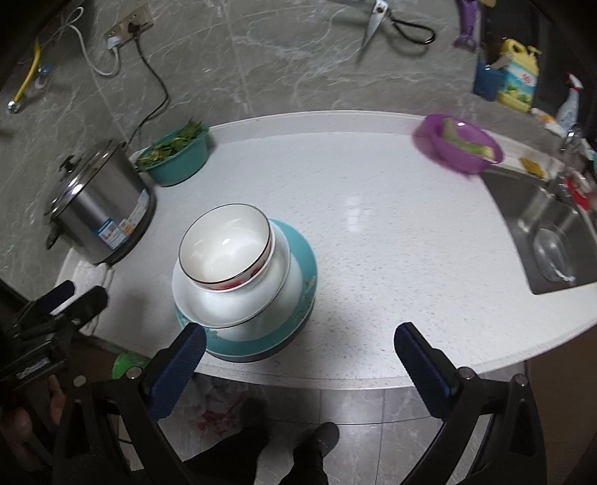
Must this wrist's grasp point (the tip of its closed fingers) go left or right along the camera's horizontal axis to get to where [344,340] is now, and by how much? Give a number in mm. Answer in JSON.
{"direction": "right", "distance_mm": 67}

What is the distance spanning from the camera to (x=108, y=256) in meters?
0.438

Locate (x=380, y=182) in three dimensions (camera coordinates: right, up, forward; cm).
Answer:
(19.0, 17.2, 48.7)

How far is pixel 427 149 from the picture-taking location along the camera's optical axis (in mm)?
548

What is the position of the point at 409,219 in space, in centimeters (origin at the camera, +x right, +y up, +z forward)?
(22.7, 7.6, 42.3)

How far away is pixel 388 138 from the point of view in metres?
0.587

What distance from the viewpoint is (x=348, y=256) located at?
39.7 centimetres

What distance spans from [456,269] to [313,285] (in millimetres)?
277

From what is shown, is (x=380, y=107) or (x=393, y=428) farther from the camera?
(x=393, y=428)

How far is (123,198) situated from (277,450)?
4.647 feet

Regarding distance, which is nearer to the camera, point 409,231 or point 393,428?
point 409,231

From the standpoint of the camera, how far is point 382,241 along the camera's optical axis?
1.326 ft

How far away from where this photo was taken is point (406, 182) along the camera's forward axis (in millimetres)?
480

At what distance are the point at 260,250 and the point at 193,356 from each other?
258mm

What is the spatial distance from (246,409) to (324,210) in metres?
1.257

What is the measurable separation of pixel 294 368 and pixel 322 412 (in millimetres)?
1057

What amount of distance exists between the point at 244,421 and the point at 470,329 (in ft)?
4.315

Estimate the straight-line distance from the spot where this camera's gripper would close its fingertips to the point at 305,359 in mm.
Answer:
218

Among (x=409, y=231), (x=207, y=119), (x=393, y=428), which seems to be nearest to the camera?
(x=409, y=231)

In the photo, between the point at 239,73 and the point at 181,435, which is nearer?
the point at 239,73

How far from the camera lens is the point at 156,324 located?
0.372m

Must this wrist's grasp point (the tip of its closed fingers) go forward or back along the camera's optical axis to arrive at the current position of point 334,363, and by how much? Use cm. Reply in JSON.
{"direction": "forward", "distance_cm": 17.4}

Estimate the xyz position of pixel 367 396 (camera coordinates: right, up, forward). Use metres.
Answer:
(0.390, -0.799, 1.079)

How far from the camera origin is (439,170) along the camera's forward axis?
495mm

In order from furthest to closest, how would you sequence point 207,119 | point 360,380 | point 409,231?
1. point 207,119
2. point 409,231
3. point 360,380

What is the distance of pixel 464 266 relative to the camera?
1.149ft

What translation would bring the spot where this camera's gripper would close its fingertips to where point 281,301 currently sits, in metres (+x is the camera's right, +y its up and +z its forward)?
(-0.023, -0.019, 0.144)
